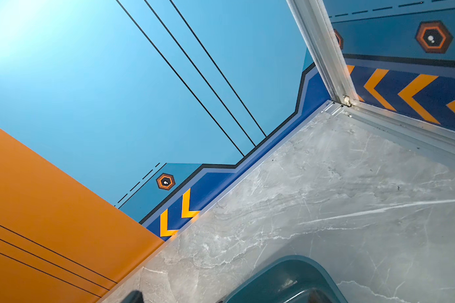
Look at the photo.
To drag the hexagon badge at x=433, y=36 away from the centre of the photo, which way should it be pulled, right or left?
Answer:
Right
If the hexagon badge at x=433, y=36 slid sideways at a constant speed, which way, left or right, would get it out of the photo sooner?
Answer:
Right
